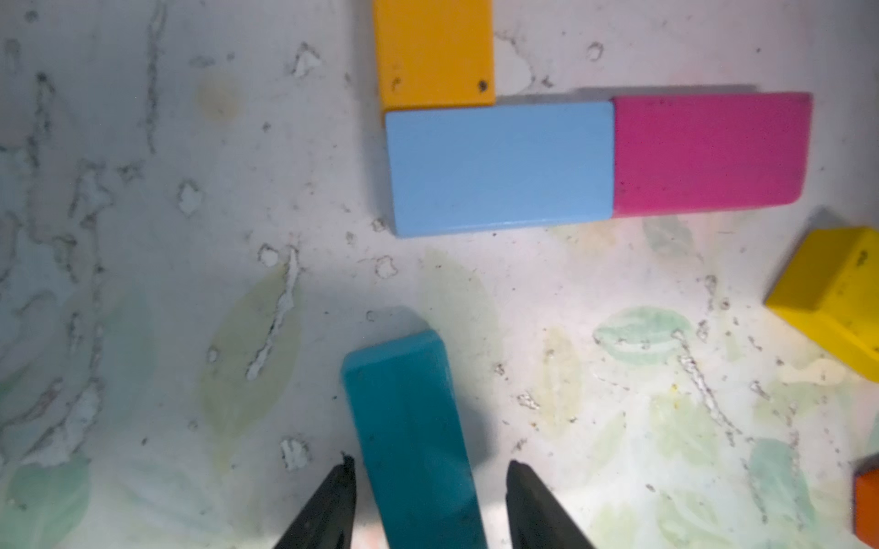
> How long is a straight line from the fingertips to the magenta block at <709, 153>? Use a full sentence.
The gap from the gripper tips to the magenta block at <709, 153> is around 11.3 cm.
> From the fingertips, how far forward (along the gripper axis) is the light blue block at <517, 164>? Use a full sentence.
Projected onto the approach axis, the distance from the fingertips to the light blue block at <517, 164> comes to 2.0 cm.
> State the lateral offset of the light blue block at <517, 164> with respect to the gripper tips. Use a full sentence.
The lateral move that lines the hand up with the light blue block at <517, 164> is 2.1 cm to the right.
